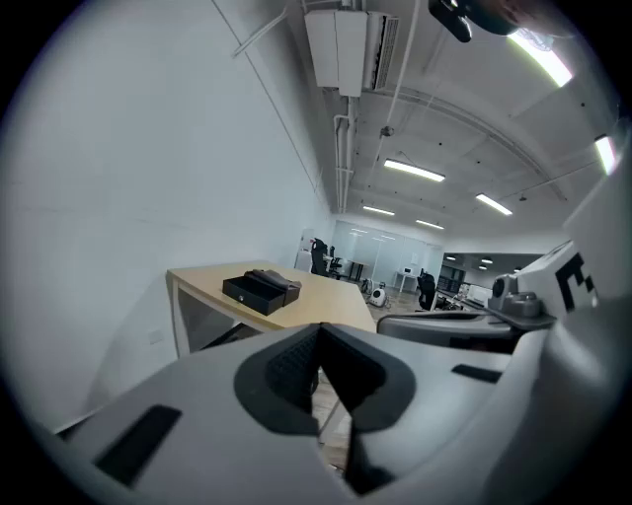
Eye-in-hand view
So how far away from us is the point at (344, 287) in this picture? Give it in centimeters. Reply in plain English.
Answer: Measured from the camera, the point at (344, 287) is 120.0 cm away.
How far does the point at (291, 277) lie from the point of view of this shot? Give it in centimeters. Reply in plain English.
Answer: Relative to the camera, the point at (291, 277) sits at a depth of 115.1 cm.
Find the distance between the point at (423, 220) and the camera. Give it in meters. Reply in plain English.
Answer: Measured from the camera, the point at (423, 220) is 4.391 m away.
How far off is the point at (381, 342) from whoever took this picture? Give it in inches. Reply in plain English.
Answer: The distance between the lens and the point at (381, 342) is 2.9 in.
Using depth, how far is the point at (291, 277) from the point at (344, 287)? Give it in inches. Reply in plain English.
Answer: The point at (291, 277) and the point at (344, 287) are 17.1 in apart.
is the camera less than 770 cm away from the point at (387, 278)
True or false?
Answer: True.
